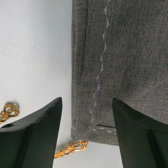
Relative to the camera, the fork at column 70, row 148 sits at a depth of nine inches.
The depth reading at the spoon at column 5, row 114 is nine inches.
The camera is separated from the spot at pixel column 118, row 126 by five inches.
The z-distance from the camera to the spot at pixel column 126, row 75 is six inches.
